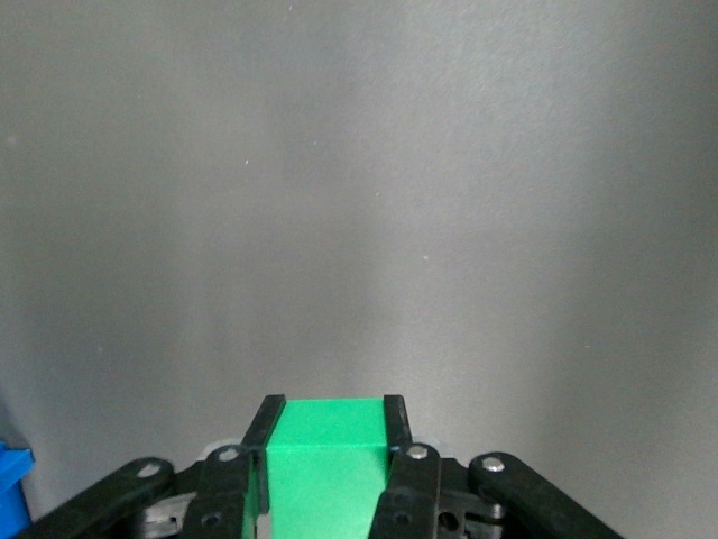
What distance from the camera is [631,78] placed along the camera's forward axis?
264 millimetres

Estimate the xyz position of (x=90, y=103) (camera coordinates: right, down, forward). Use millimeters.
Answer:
(-178, -111, 282)

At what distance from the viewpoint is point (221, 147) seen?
0.29 metres

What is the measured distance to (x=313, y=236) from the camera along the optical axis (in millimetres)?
298

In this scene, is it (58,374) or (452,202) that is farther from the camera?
(58,374)

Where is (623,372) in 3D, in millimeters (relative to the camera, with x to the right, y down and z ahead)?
(191, 72, 315)

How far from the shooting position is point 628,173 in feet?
0.92

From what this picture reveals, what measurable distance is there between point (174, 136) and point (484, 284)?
0.23 metres

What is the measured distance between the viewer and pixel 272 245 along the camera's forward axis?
301mm

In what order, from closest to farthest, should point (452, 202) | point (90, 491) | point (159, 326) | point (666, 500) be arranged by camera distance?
point (90, 491)
point (452, 202)
point (159, 326)
point (666, 500)

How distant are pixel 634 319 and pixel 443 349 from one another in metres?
0.14

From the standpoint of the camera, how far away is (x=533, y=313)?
30.7cm

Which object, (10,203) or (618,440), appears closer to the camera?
(10,203)

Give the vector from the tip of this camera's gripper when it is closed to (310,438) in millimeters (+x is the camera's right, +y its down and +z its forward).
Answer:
(-5, -16, -41)

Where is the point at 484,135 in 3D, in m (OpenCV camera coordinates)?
(0.078, -0.089, 0.277)

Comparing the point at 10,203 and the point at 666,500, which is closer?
the point at 10,203

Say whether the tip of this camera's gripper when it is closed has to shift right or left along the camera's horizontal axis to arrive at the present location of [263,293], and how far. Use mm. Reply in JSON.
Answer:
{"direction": "left", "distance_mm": 61}

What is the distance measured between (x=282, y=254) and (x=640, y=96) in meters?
0.25

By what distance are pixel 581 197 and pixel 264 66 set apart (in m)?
0.22

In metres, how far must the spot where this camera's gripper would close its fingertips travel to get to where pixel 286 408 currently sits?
0.03

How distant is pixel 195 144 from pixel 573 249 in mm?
263

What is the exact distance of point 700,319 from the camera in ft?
0.99

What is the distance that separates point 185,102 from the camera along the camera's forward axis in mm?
279

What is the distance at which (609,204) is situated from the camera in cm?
28.5

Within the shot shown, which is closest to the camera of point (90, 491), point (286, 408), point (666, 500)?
point (90, 491)

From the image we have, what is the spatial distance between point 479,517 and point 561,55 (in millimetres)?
265

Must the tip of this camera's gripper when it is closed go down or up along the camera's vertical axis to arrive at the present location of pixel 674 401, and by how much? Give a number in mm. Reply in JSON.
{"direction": "down", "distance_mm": 32}
